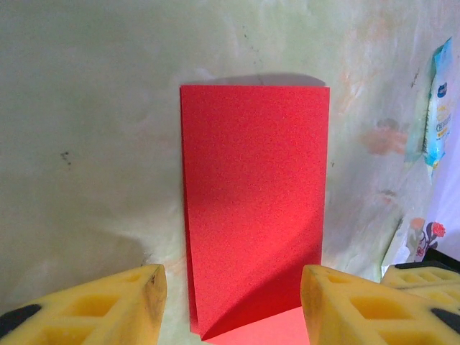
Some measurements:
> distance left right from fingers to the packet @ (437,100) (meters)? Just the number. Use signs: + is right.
0.248
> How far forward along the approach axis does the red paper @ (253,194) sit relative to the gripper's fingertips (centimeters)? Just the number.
3.3
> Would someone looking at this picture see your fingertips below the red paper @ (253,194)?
yes
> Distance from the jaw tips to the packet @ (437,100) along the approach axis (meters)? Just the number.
0.279
